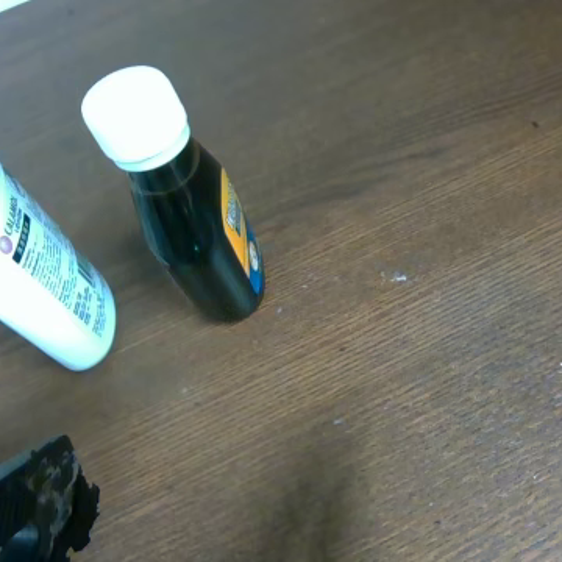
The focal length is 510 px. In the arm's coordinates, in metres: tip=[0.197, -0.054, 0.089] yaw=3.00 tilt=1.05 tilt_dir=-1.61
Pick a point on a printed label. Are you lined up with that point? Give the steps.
Printed label: at (35, 242)
Spot straight below the gripper: (372, 541)
Error right in the image ~ -0.115 m
Error up in the image ~ 0.094 m
Image right, in the arm's axes = (cos(yaw), sin(yaw)) = (cos(3.00), sin(3.00)) = (-0.990, 0.141)
Image up, in the arm's axes = (-sin(yaw), cos(yaw)) = (-0.141, -0.990)
Move = error right * image right + error up * image up = -0.115 * (-0.990, 0.141) + 0.094 * (-0.141, -0.990) = (0.101, -0.109) m
New position = tip + move = (0.197, -0.054) + (0.101, -0.109) = (0.298, -0.163) m
Distance to move = sqrt(0.101**2 + (-0.109)**2) = 0.149 m
Lined up (within 0.02 m)? 0.149 >= 0.02, so no
